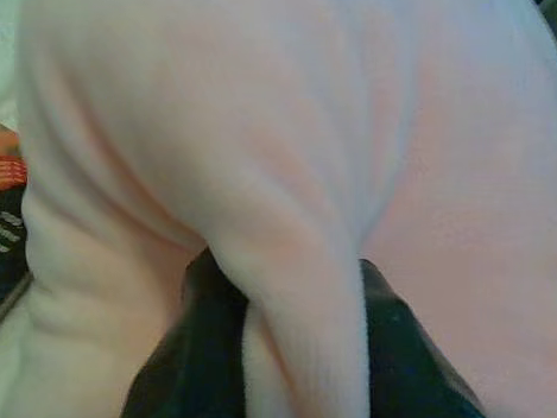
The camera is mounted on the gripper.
How far is the pink pillow at (254, 160) from me, looking through this camera? Answer: 7 cm
Depth-wise, which is further back, the spot at pixel (499, 151) or the spot at pixel (284, 99)? Answer: the spot at pixel (499, 151)
How far is the spot at pixel (366, 339) away from the pink pillow at (254, 160)? Answer: 3 cm
At what distance from the camera does the spot at pixel (74, 321) appear? Answer: 12 cm
How much distance separates the camera from the spot at pixel (314, 206)? Answer: 7 cm
Depth ordering question: the spot at pixel (366, 339) in front of the spot at pixel (455, 241) relative to the camera? Answer yes or no. Answer: yes
